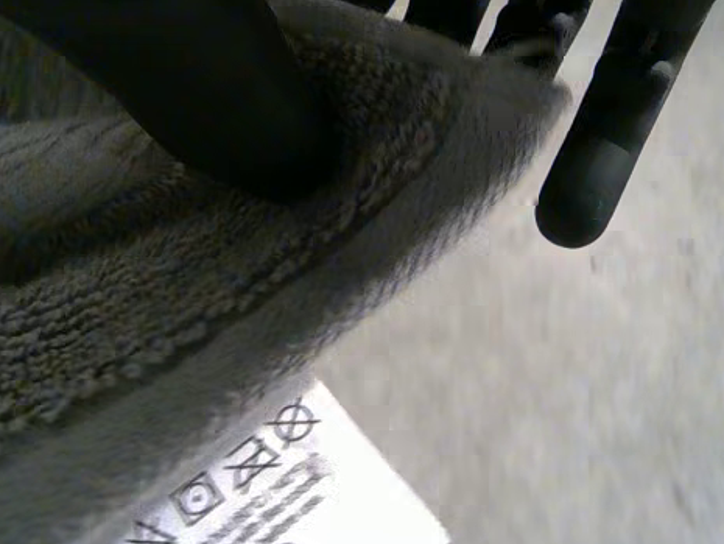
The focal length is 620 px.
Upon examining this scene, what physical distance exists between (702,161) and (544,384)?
0.405 metres

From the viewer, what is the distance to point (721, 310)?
758mm

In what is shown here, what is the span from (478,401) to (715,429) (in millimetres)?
283

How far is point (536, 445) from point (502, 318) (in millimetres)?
145

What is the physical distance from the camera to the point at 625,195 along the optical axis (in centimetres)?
79.9

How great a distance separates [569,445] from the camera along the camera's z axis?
69.1 cm

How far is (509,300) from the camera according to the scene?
2.428 ft

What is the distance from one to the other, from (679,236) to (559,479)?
35.5 cm

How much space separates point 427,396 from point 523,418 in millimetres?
112

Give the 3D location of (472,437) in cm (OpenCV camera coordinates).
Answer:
(12.2, 18.1, 68.6)

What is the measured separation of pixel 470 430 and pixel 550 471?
0.096 m

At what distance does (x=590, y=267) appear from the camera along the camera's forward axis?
762mm

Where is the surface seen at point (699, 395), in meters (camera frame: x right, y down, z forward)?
(0.400, 0.146, 0.721)

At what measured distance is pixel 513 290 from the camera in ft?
2.441

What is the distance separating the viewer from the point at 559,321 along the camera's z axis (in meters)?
0.735

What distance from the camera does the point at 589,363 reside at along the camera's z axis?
28.44 inches

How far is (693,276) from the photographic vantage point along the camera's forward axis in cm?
77.0

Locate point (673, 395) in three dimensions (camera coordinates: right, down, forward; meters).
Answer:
(0.367, 0.145, 0.719)
